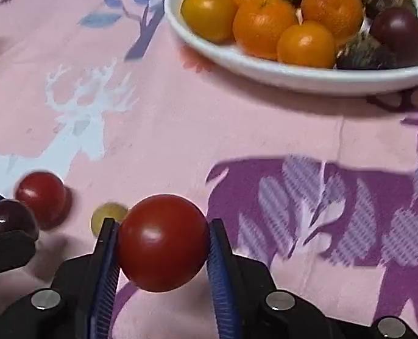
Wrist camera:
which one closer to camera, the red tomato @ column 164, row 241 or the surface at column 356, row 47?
red tomato @ column 164, row 241
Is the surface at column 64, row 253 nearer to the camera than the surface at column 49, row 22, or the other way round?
surface at column 64, row 253
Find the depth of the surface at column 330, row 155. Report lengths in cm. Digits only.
19.4
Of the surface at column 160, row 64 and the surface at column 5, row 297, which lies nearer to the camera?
surface at column 5, row 297
